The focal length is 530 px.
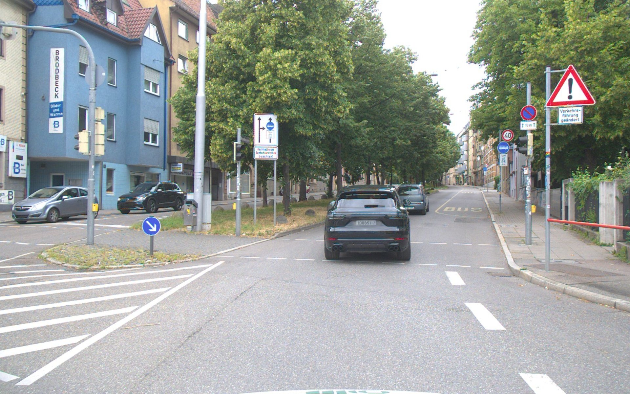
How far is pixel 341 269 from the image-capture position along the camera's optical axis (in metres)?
10.9

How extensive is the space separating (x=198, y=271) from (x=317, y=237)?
715 cm

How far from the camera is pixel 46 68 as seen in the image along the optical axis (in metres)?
29.0

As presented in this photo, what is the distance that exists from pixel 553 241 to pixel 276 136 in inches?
390

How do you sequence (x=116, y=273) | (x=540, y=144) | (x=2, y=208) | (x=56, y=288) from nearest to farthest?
1. (x=56, y=288)
2. (x=116, y=273)
3. (x=540, y=144)
4. (x=2, y=208)

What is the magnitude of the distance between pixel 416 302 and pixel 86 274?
6.38 metres

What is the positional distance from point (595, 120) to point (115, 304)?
21522mm

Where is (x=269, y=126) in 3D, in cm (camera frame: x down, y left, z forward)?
(-235, 186, 1937)

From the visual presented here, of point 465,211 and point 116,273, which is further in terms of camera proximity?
point 465,211

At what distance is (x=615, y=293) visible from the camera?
7.82 meters

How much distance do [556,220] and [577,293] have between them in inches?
570

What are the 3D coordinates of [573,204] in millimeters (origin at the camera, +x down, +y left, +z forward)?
(354, -8910, 18671)

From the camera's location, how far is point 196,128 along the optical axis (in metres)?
21.7

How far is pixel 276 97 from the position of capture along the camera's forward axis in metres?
18.9

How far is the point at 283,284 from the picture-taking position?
29.5 ft

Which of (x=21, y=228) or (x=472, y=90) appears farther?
(x=472, y=90)

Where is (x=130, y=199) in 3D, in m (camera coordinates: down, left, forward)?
(0.30, 10.10, 28.24)

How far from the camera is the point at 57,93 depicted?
2943 centimetres

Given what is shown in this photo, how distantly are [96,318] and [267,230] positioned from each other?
1167cm

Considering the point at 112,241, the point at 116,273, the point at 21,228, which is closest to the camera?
the point at 116,273

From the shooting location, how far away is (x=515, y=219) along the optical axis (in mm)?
24017

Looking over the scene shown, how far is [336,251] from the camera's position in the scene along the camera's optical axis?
11.3 metres

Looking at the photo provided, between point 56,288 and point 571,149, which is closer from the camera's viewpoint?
point 56,288
